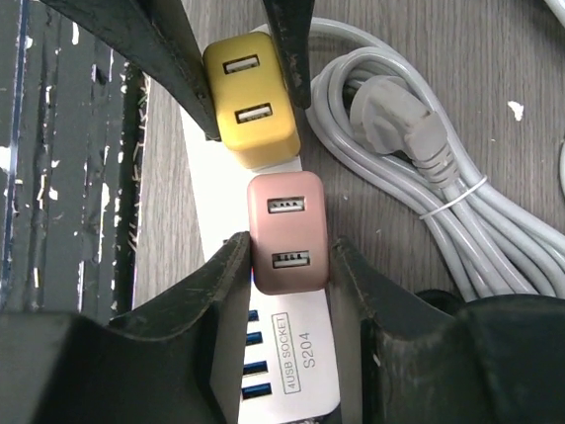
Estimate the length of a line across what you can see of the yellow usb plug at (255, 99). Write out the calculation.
Actual span: about 2.4 cm
Endpoints: (215, 110), (285, 92)
Span in the image = sqrt((285 - 215)^2 + (110 - 92)^2) = 72 px
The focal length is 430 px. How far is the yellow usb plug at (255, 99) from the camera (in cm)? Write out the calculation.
Depth = focal length * actual span / span in the image = 430 * 2.4 / 72 = 14.3 cm
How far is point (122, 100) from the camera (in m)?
0.227
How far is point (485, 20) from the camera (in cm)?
21.7
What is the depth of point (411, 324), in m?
0.074
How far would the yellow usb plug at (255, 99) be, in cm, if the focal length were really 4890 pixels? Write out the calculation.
Depth = focal length * actual span / span in the image = 4890 * 2.4 / 72 = 163.0 cm
